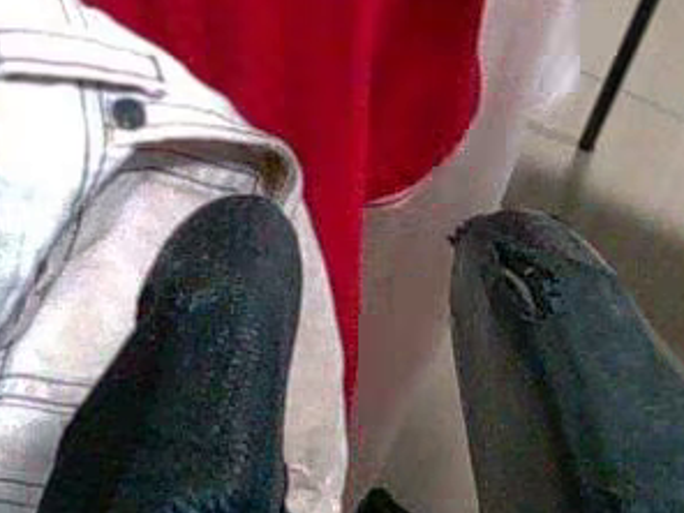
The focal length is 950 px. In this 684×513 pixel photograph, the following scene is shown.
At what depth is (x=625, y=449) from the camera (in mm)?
66

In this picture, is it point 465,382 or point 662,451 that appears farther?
point 465,382

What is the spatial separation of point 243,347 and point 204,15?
260 mm

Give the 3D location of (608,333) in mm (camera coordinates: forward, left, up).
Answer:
(74, -20, -6)

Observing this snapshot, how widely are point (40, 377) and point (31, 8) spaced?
3.07 inches

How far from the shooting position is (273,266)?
85 millimetres

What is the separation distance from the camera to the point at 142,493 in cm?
6.3

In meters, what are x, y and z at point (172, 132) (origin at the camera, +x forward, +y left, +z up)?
(0.213, 0.039, 0.028)

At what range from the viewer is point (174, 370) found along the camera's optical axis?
0.230 ft

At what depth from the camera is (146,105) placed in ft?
0.684

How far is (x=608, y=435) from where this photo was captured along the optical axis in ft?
0.218

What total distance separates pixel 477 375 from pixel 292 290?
0.019m

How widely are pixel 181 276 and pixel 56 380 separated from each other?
0.436ft

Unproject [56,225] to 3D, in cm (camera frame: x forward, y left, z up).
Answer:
(19.3, 5.9, 0.7)

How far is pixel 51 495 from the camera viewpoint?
2.65 inches

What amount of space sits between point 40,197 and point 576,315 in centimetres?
13.8

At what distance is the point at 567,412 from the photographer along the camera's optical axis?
69mm

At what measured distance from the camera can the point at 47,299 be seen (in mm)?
205
